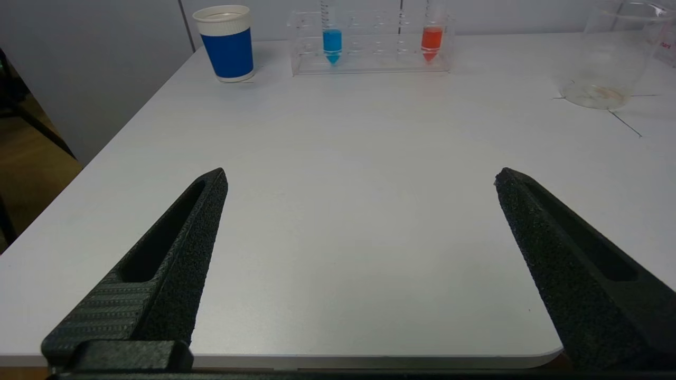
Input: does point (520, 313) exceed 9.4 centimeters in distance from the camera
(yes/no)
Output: yes
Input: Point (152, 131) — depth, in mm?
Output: around 418 millimeters
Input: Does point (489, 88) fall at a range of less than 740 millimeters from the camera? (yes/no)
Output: yes
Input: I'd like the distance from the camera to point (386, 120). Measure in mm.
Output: around 415 millimeters
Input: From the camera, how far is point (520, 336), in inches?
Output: around 8.2 inches
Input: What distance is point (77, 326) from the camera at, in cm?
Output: around 6.3 centimeters
